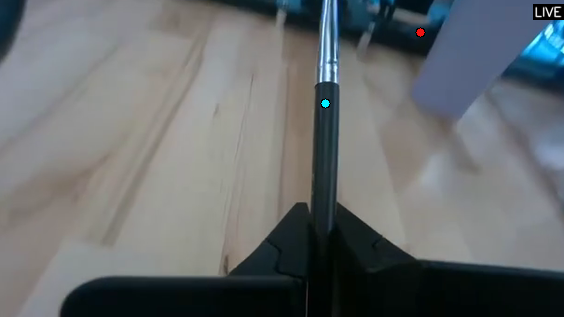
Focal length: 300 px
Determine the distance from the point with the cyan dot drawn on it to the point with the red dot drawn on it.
approx 36.9cm

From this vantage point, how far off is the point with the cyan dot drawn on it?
Looks like 9.2cm.

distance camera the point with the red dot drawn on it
I'd estimate 38.7cm.

